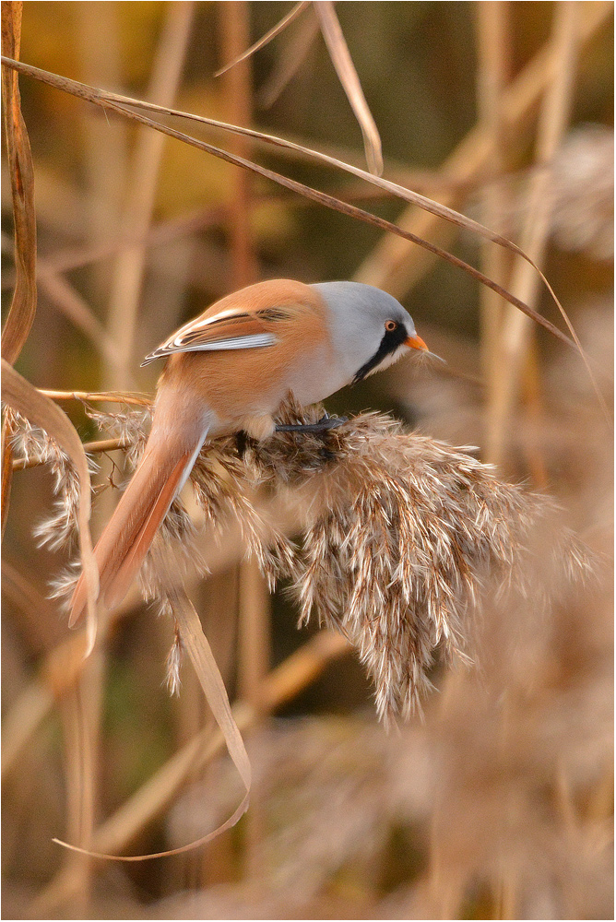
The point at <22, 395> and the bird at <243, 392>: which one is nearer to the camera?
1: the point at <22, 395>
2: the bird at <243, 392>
1

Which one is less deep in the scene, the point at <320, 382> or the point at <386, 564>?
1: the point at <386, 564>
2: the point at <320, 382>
1

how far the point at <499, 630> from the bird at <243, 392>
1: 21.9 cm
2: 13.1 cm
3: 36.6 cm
2

